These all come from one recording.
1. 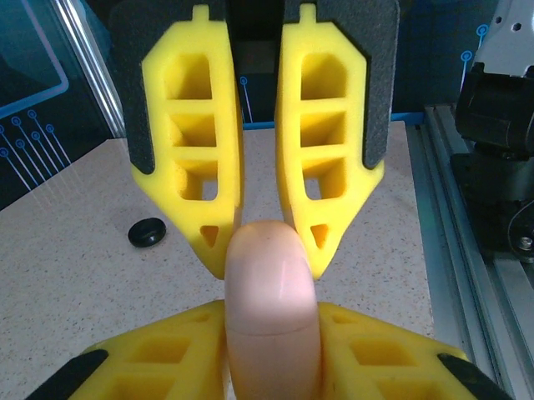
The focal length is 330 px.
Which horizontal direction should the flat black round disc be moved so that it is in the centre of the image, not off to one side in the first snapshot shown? Right.
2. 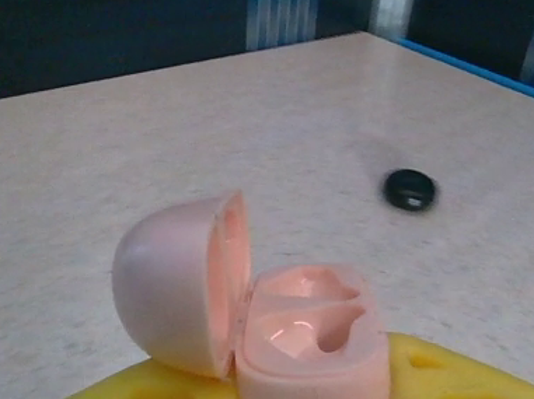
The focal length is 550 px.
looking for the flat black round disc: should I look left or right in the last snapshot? Right.
